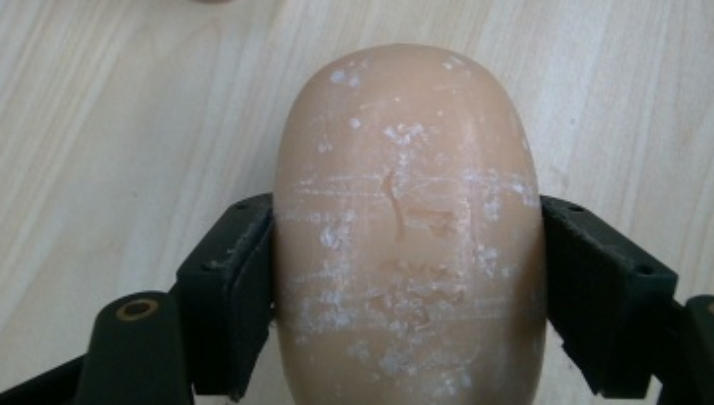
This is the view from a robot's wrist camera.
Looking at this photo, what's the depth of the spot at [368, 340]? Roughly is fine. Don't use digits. seventy-one millimetres
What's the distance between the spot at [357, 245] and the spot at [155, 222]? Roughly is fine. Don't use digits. ninety-three millimetres
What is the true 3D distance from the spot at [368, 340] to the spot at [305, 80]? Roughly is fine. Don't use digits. one hundred millimetres
